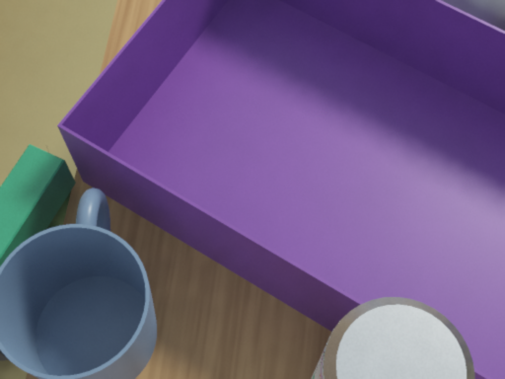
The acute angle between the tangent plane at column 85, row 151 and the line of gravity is 0 degrees.
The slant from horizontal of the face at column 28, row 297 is 87 degrees.
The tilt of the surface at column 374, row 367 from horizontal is 0 degrees.
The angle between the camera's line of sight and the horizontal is 66 degrees.
